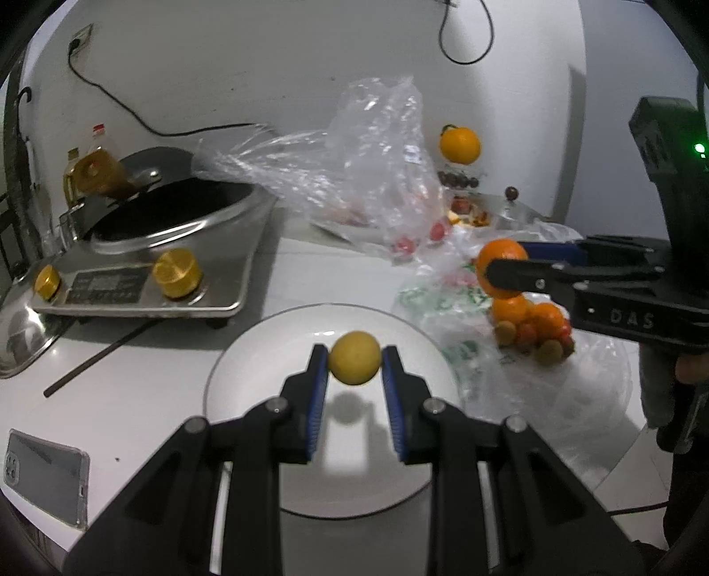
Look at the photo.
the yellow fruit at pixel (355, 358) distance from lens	4.3 inches
